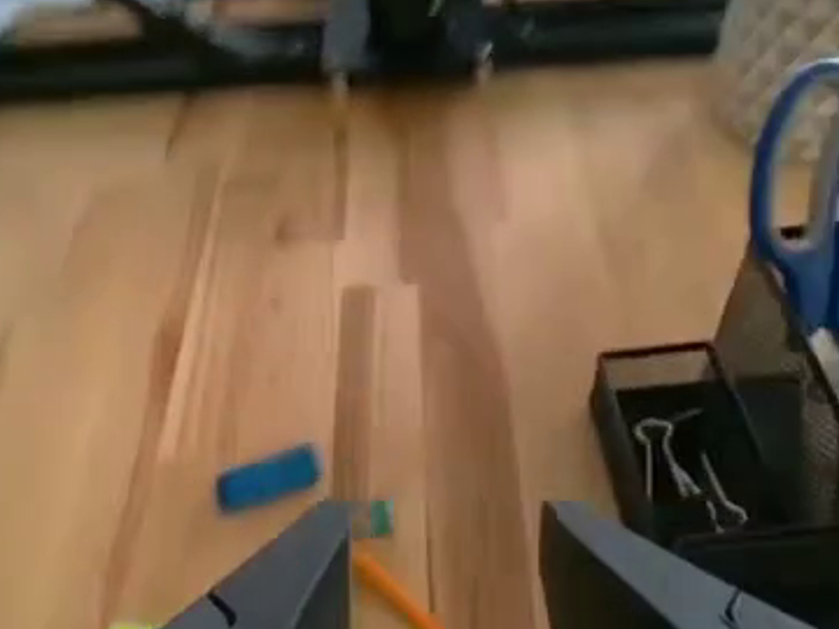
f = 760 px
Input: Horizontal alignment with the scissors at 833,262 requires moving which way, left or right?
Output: Right.
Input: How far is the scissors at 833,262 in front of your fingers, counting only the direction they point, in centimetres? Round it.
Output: 17 cm.
